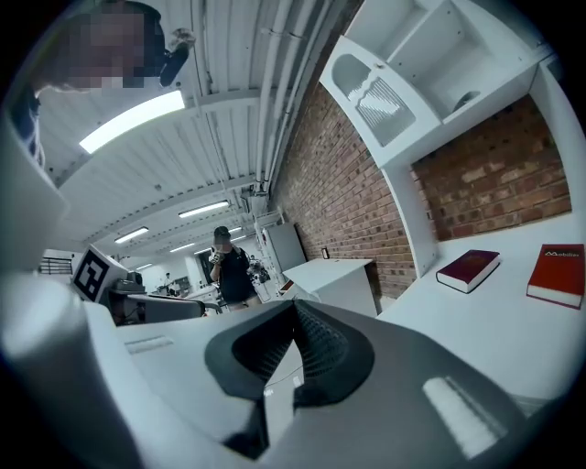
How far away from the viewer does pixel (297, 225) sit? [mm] It's roughly 2533 millimeters from the lens.
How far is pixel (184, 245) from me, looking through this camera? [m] The depth is 3.749 meters.
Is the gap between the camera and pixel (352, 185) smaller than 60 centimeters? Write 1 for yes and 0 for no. 0
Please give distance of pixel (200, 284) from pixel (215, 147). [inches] My estimate is 160.2 inches.
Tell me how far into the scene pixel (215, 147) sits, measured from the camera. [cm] The camera is 176.2 centimeters from pixel (215, 147).
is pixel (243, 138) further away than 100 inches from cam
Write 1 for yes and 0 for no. 0
